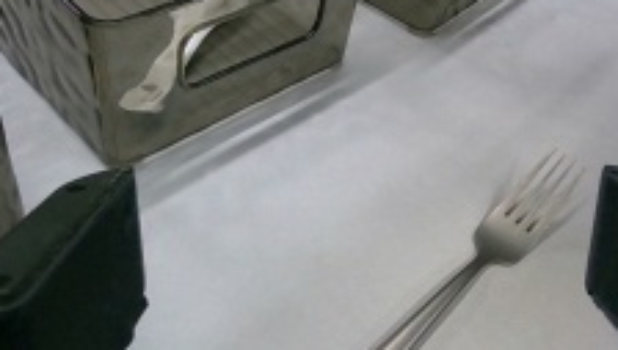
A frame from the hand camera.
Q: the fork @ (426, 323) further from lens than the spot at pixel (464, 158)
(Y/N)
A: N
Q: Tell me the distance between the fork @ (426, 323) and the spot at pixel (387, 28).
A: Approx. 20.5 centimeters
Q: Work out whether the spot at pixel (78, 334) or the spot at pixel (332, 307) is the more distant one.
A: The spot at pixel (332, 307)
